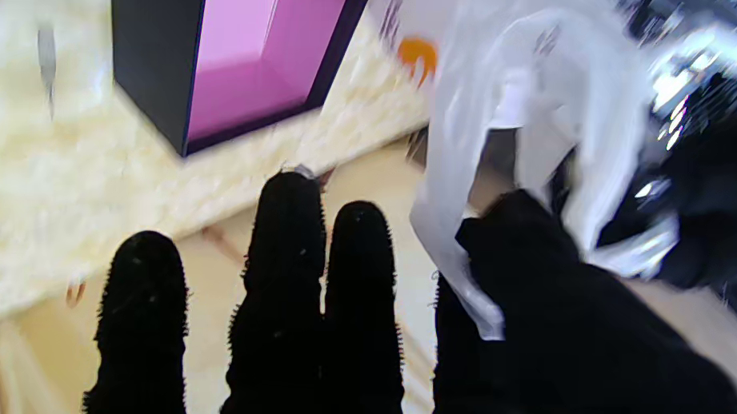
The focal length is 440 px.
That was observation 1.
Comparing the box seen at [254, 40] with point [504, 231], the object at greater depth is the box seen at [254, 40].
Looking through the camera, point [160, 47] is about 9.1 inches away.
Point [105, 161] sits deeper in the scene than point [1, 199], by 1.7 inches.
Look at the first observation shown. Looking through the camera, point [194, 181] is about 17.6 inches away.
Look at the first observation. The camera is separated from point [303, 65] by 13.3 inches.
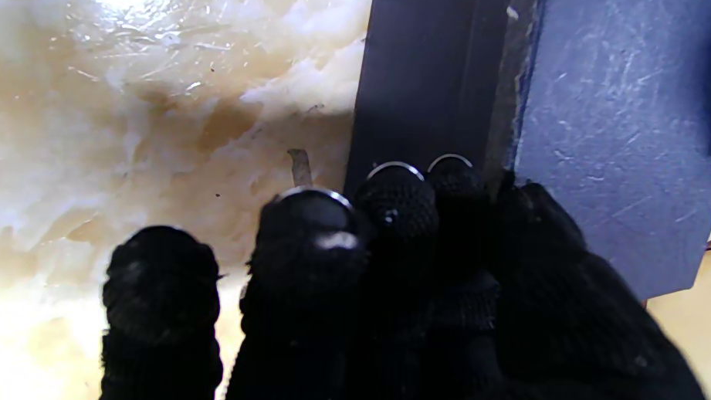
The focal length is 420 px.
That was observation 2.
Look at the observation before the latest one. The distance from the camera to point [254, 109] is 12.5 inches.
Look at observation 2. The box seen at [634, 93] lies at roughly 4.9 inches from the camera.
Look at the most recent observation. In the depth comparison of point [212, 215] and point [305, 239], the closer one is point [305, 239].
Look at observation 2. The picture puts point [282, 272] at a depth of 2.8 inches.
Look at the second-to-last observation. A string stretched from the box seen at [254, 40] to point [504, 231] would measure 12.6 inches.
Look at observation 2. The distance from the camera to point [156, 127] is 6.1 inches.
